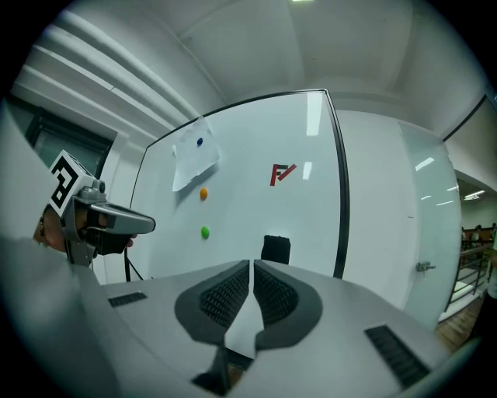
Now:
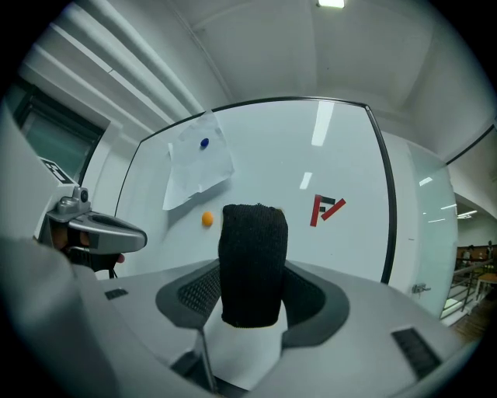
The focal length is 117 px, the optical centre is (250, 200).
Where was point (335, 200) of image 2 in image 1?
[288, 166]
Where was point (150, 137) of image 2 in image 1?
[155, 142]
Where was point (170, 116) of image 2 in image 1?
[170, 123]
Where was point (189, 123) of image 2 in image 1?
[186, 127]
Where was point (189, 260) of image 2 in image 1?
[192, 226]
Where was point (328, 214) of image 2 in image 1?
[283, 176]
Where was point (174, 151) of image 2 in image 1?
[177, 150]
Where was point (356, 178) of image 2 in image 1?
[306, 148]
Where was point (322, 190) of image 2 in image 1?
[279, 160]
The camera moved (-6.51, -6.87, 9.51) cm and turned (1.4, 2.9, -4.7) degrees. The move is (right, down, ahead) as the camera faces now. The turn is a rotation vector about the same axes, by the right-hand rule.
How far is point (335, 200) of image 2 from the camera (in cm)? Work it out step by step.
Match in image 1: (288, 166)
Lens distortion: too large to triangulate
Depth ≈ 18.1 cm
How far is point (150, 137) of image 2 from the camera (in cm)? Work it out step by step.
Match in image 1: (155, 142)
Lens distortion: too large to triangulate
Depth ≈ 54.6 cm
